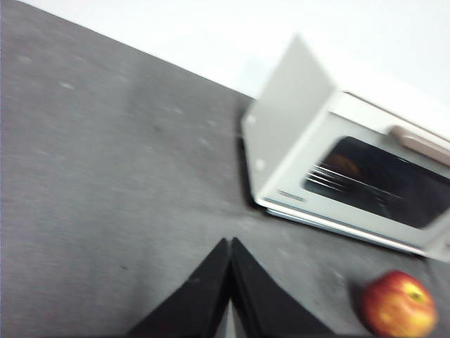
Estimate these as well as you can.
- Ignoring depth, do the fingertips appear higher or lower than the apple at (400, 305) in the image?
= higher
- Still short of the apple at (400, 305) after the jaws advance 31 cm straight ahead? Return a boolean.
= false
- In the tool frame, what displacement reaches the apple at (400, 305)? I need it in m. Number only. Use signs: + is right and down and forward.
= 0.183, 0.189, 0.170
